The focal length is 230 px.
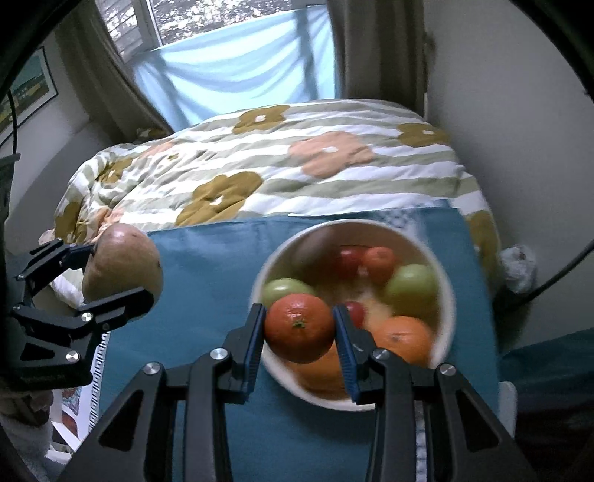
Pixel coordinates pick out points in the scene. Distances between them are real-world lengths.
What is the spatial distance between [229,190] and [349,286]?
56.3 cm

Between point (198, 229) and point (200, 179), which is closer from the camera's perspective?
point (198, 229)

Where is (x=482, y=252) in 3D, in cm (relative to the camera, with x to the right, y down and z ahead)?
(44.3, -0.1, 41.4)

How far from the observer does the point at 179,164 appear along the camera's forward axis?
84.5cm

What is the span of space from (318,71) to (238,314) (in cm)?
145.1

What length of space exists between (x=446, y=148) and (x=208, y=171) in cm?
88.0

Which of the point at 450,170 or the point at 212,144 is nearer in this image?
the point at 450,170

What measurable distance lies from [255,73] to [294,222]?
1.326 metres

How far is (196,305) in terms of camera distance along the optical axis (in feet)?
0.866

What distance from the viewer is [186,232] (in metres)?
0.343

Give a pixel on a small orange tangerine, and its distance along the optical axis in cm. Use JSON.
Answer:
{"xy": [300, 328], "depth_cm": 10.0}

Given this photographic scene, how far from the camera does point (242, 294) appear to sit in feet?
0.869

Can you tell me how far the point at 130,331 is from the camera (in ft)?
0.828

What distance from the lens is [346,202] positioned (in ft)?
1.934

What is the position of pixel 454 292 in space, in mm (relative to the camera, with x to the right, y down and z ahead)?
(182, 46, 217)

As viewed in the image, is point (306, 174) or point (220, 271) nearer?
point (220, 271)

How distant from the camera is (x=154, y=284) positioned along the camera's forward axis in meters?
0.123

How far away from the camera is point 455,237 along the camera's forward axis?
0.834 feet
